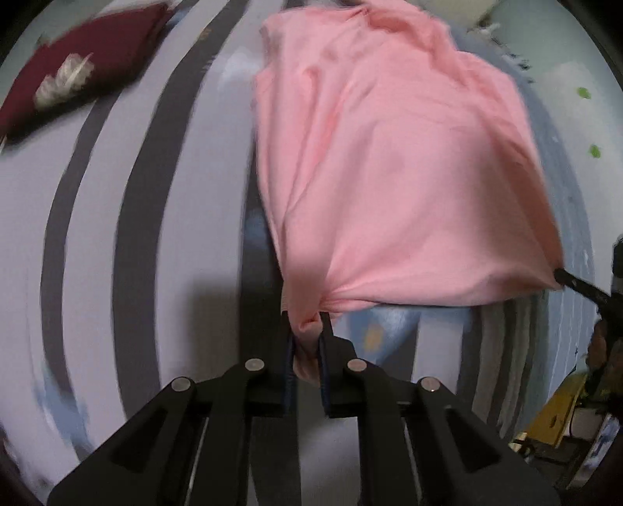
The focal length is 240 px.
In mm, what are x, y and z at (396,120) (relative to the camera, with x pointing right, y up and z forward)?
(71, 109, 159)

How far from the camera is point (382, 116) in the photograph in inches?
6.19

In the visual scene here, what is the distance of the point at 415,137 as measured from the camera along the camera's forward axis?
0.520 feet

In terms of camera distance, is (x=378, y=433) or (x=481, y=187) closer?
(x=378, y=433)

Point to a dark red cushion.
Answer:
(78, 66)

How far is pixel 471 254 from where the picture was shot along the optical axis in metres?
0.152

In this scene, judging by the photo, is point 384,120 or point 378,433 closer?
point 378,433

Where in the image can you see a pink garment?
(388,156)

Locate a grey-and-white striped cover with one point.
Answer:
(136, 194)

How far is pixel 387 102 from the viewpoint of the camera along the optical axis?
16.3 cm

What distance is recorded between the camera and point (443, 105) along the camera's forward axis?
176 millimetres

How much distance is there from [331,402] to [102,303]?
7.22 inches

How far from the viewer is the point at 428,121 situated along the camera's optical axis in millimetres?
166

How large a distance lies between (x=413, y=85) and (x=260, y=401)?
0.893ft

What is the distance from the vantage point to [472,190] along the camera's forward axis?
0.161 metres

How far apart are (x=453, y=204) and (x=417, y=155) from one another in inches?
1.82

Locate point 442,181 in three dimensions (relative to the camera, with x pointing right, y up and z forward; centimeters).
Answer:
(10.4, 5.9, 15.8)

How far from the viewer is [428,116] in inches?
6.59
